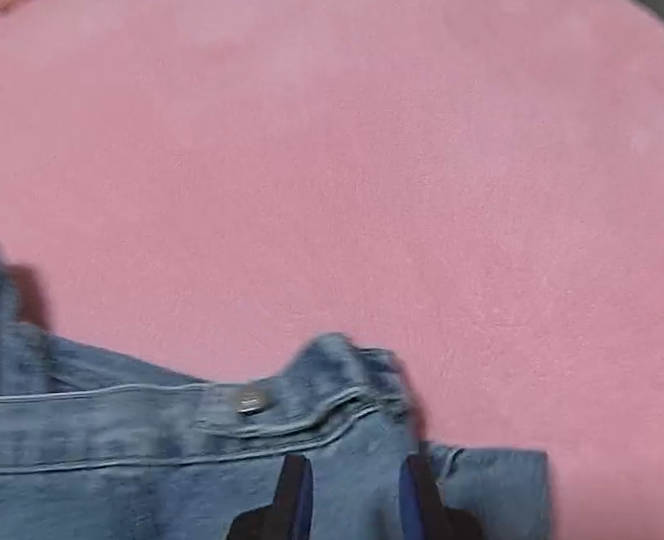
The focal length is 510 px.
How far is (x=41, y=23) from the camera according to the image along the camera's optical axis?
64.4cm

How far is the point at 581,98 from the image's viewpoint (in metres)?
0.307

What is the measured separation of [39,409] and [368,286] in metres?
0.166

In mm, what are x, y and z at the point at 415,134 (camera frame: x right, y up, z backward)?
(50, 84, -302)

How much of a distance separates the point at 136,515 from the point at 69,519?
33 millimetres

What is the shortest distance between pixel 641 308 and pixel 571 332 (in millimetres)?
39

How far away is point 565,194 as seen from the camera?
0.835 ft

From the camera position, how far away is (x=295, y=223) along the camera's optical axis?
0.888 ft

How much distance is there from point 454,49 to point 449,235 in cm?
19.4

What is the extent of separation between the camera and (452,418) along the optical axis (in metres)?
0.193

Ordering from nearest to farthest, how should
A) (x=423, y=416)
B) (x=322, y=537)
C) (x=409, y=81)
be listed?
(x=322, y=537) → (x=423, y=416) → (x=409, y=81)

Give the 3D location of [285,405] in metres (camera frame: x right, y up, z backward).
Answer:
(-0.018, -0.052, -0.191)

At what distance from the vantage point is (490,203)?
0.847 ft

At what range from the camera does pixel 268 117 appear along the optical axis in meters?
0.336

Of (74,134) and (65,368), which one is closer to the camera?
(65,368)

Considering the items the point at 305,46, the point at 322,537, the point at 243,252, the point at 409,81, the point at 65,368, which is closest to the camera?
the point at 322,537

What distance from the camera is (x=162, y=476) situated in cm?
18.1

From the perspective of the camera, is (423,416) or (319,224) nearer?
(423,416)

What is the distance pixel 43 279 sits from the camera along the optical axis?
28.1cm

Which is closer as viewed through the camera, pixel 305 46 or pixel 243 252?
pixel 243 252

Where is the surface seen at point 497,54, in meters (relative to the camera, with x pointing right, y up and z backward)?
(0.123, 0.168, -0.352)

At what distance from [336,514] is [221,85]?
32.7 centimetres

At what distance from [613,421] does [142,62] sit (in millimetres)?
474
